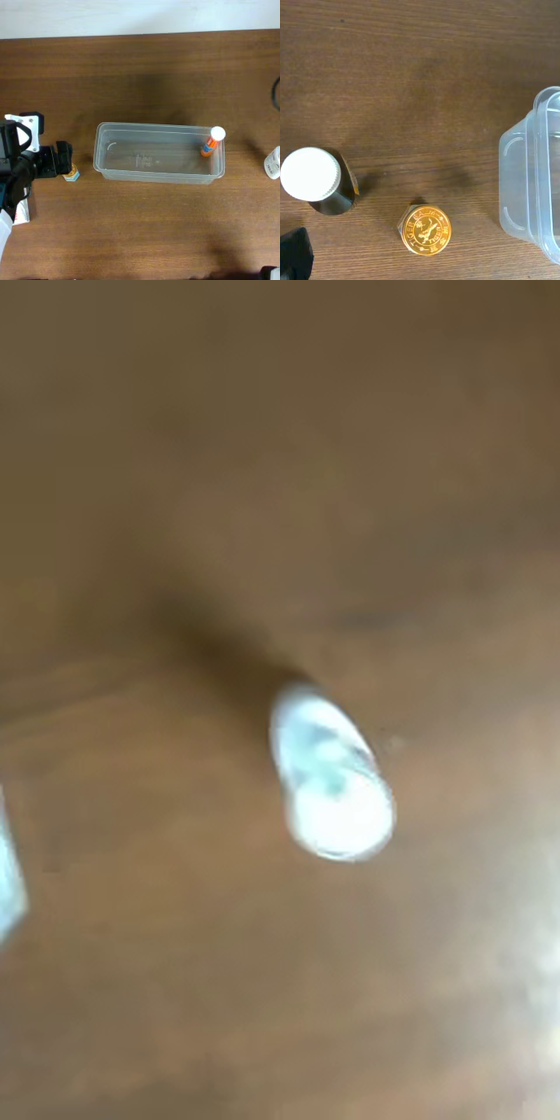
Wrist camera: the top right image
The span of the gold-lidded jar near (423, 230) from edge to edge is 4 centimetres.
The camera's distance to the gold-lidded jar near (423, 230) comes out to 21 centimetres.
